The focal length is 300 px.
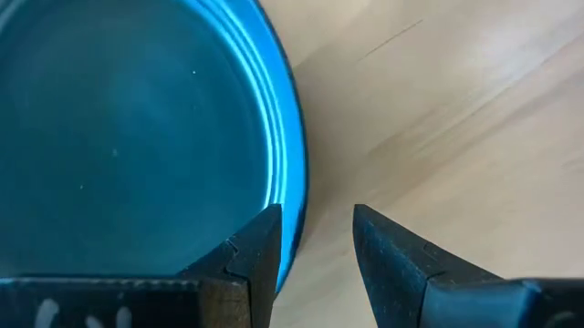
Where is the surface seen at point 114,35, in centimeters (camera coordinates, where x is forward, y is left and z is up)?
(13.1, 8.1, 5.9)

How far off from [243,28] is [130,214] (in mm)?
105

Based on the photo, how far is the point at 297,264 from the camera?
0.14 meters

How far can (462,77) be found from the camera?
4.34 inches

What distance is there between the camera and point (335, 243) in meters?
0.13

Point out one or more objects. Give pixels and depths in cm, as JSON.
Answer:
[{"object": "grey-blue plate", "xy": [136, 128], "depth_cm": 13.8}]

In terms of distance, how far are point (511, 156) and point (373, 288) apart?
7.7cm

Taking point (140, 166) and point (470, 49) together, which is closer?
point (470, 49)

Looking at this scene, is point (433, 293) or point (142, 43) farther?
point (142, 43)

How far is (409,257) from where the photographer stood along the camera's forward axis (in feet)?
0.22

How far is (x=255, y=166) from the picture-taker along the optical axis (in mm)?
130

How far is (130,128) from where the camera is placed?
0.14 m

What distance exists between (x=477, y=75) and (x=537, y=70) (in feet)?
0.06

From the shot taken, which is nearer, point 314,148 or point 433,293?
point 433,293

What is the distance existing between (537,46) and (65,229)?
0.744 ft

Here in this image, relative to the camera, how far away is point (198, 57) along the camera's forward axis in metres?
0.13

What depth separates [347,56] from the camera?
0.384ft

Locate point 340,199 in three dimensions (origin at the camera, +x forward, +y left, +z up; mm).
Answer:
(129, -20, -14)
